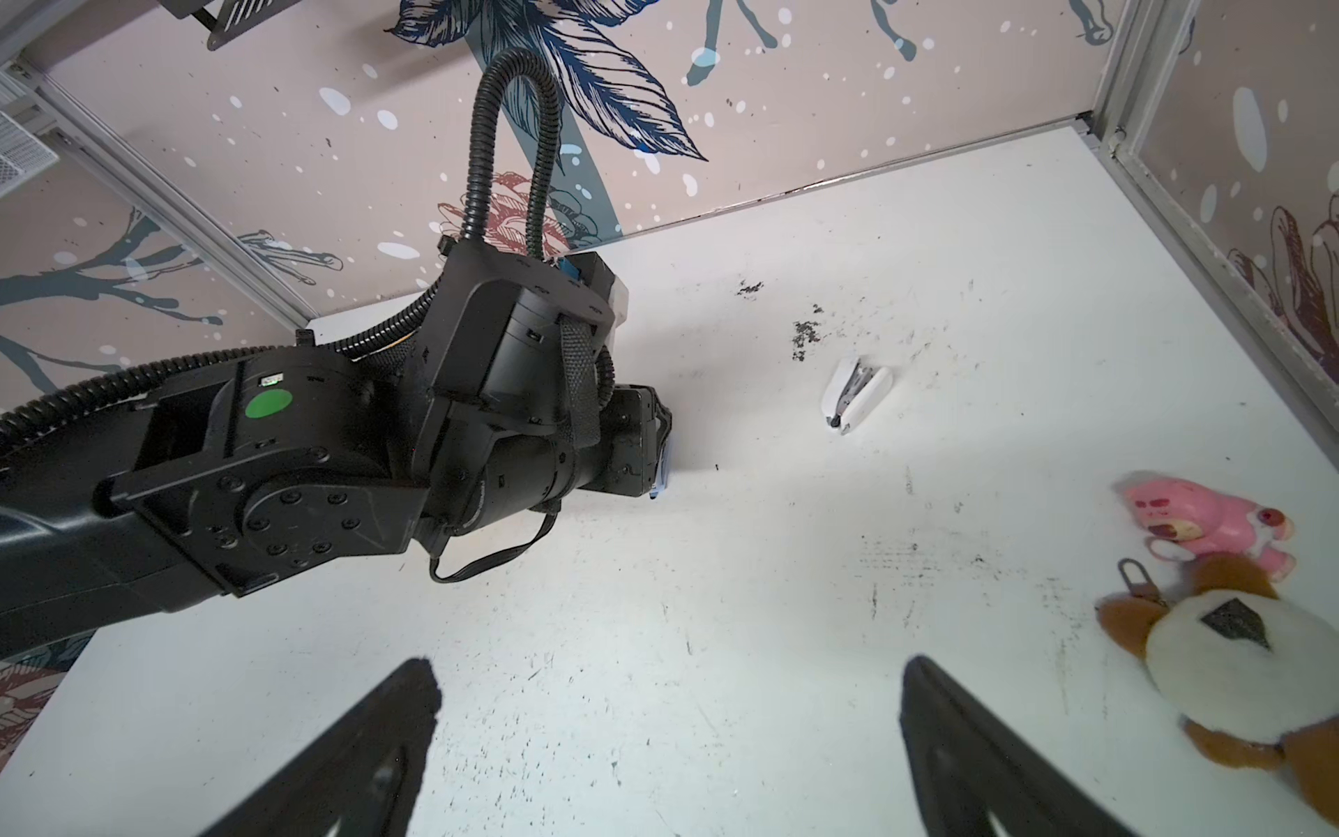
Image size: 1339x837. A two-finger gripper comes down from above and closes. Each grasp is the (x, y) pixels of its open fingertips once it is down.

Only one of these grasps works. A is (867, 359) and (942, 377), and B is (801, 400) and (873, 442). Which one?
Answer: B

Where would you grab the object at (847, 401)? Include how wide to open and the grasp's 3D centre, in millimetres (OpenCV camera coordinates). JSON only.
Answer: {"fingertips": [[819, 387], [886, 416]], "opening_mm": 58, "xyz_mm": [149, -7, 382]}

